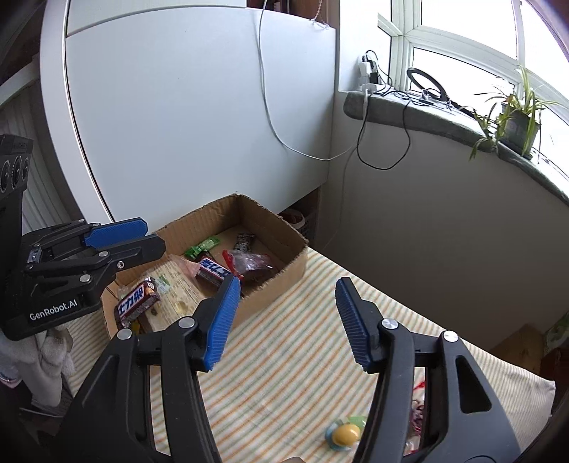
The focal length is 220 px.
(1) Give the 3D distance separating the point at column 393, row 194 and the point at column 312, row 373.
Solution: The 3D distance between the point at column 393, row 194 and the point at column 312, row 373 comes to 535 millimeters.
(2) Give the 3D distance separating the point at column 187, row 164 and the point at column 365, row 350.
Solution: The 3D distance between the point at column 187, row 164 and the point at column 365, row 350 comes to 373 millimeters.
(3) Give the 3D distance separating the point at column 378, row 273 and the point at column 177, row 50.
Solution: The 3D distance between the point at column 378, row 273 and the point at column 177, row 50 comes to 857 millimeters.
